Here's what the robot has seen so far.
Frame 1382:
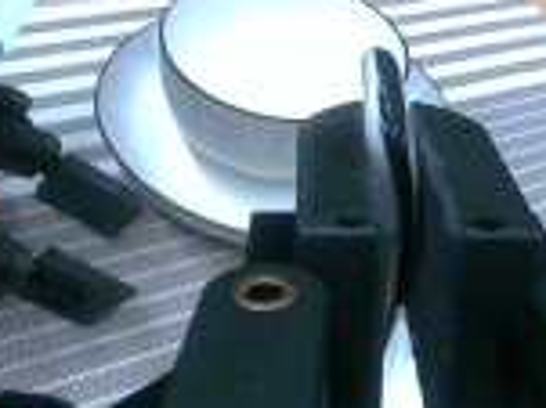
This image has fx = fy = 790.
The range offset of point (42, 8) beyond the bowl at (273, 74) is 7.0 cm.
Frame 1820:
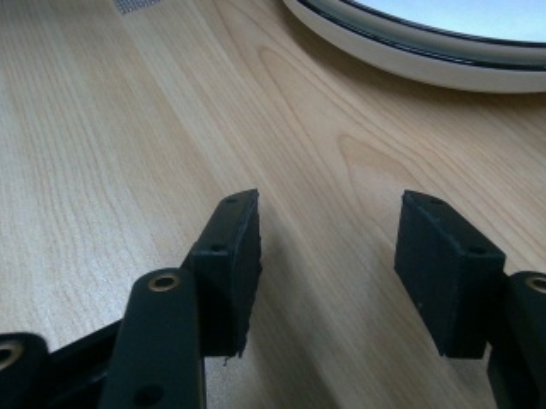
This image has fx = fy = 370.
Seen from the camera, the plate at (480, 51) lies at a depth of 10.0 cm.
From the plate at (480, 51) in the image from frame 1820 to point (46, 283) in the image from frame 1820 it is 14.2 cm.
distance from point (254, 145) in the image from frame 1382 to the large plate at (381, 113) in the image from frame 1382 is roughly 22.9 cm
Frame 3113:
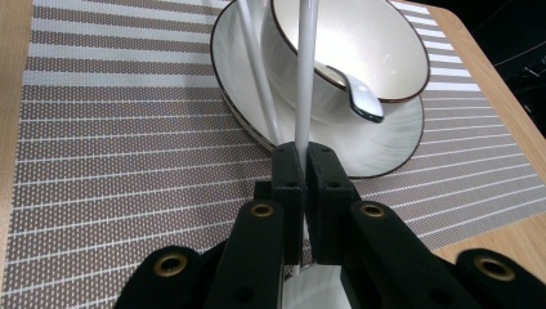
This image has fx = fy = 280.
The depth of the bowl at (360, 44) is 22.1 cm.
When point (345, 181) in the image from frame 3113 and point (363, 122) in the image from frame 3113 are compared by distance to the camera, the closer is point (345, 181) in the image from frame 3113.
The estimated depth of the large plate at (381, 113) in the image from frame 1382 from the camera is 10.2 cm.
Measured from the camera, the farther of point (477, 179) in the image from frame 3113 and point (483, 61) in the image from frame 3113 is point (483, 61) in the image from frame 3113.
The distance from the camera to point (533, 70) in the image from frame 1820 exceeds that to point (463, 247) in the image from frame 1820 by 3.4 cm.
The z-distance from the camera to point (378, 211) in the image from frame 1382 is 8.3 cm.
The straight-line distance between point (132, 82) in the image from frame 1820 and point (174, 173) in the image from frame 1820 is 5.2 cm.
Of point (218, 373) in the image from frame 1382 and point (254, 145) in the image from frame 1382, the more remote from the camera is point (254, 145) in the image from frame 1382.
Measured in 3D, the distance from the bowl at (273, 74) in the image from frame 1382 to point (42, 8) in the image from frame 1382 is 16.5 cm.
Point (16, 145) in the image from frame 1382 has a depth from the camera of 30.9 cm.
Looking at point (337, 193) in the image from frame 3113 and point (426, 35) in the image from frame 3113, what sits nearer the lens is point (337, 193) in the image from frame 3113.
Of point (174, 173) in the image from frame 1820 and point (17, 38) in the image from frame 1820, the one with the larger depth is point (17, 38) in the image from frame 1820.
